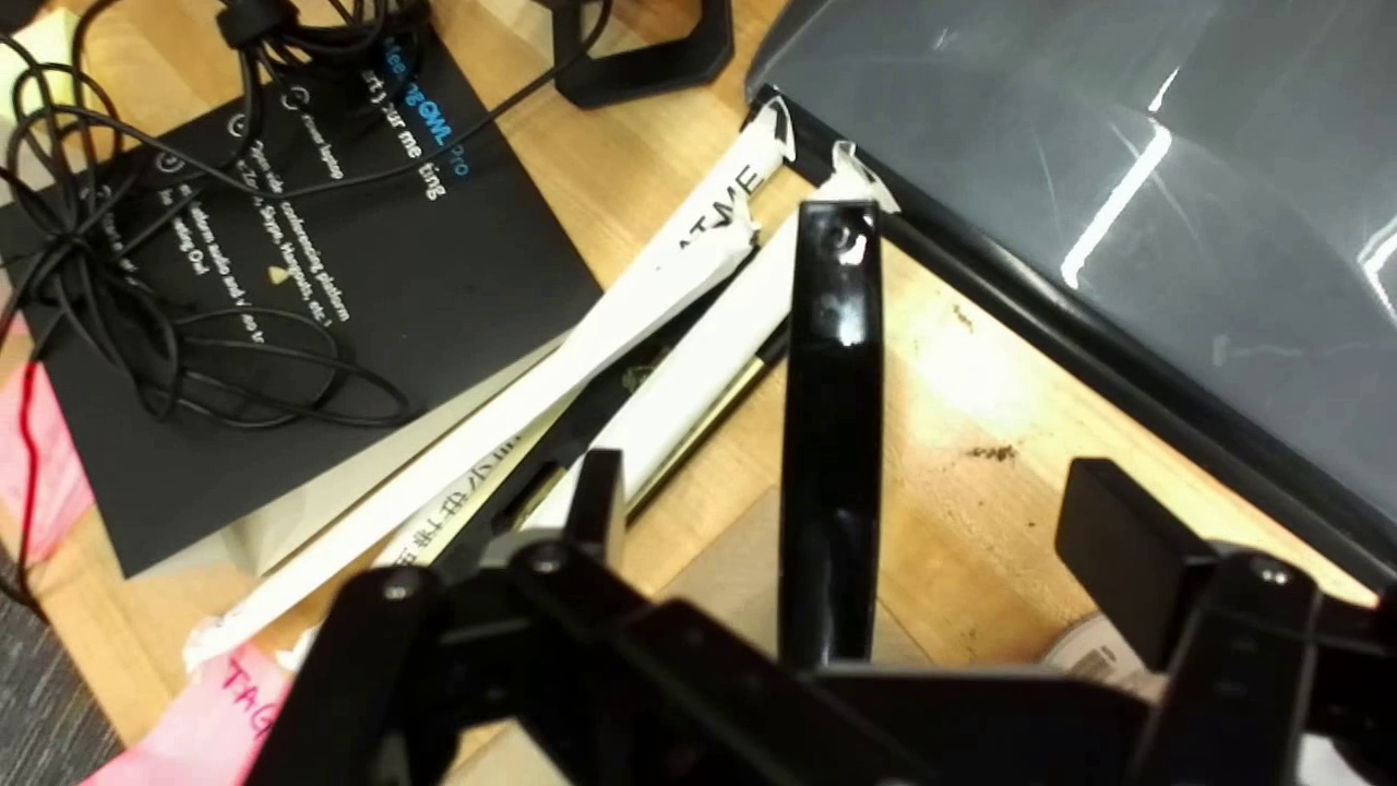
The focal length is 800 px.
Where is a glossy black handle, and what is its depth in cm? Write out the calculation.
Location: (833, 415)
Edge pixels: (782, 432), (881, 435)
Span in the image = √((881 - 782)² + (435 - 432)²) = 99 px
Actual span ≈ 2.1 cm
Depth = focal length · actual span / span in the image = 800 · 2.1 / 99 = 17.0 cm
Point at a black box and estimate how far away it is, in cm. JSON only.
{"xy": [382, 251], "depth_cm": 27.8}
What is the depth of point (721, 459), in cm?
25.3
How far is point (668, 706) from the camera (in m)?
0.083
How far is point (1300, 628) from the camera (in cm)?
9.7
